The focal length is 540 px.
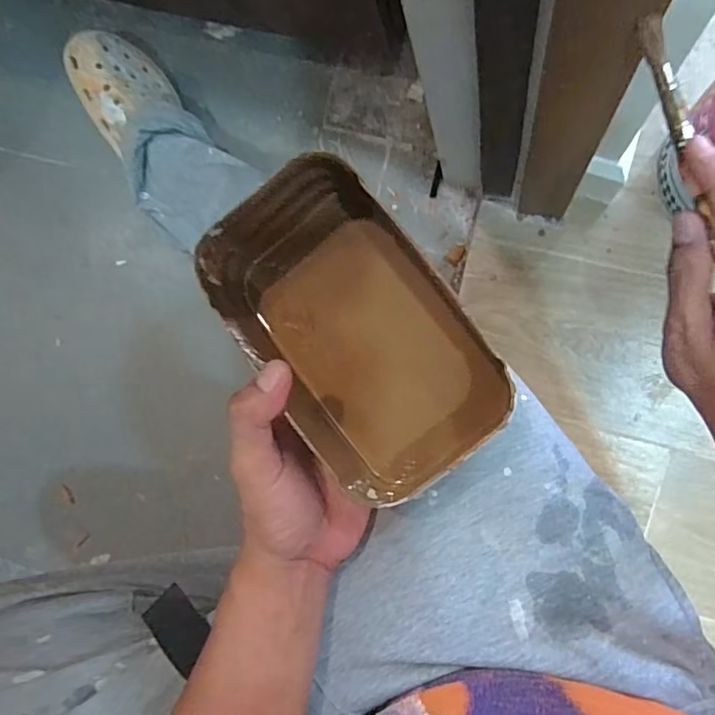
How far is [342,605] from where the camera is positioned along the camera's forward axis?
345mm

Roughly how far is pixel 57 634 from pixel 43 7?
88.9cm

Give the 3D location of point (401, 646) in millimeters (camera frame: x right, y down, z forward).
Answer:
(28, 182, 324)

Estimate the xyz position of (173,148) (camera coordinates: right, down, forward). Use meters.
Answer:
(-0.206, -0.236, 0.680)

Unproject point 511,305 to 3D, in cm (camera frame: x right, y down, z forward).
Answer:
(20.3, -6.5, 69.3)

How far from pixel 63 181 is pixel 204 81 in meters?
0.243

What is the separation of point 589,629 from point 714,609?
507 millimetres

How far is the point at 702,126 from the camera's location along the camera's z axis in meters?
0.524

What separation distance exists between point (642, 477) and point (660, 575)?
0.376 m

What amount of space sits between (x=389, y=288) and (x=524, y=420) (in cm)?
12.7

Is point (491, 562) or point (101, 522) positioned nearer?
point (491, 562)

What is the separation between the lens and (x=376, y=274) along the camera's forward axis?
0.344 meters

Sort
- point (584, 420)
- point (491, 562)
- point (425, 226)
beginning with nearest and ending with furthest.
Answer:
point (491, 562), point (584, 420), point (425, 226)

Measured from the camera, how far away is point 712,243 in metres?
0.268

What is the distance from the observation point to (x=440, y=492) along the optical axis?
0.346m

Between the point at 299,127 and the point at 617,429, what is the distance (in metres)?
0.592

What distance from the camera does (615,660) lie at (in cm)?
29.4

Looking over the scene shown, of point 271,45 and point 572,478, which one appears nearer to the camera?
point 572,478

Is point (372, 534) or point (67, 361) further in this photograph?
point (67, 361)

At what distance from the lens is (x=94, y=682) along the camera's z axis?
36.6 cm

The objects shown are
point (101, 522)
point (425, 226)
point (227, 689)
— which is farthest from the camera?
point (101, 522)

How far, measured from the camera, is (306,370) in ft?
1.157

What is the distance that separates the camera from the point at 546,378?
68.1 centimetres
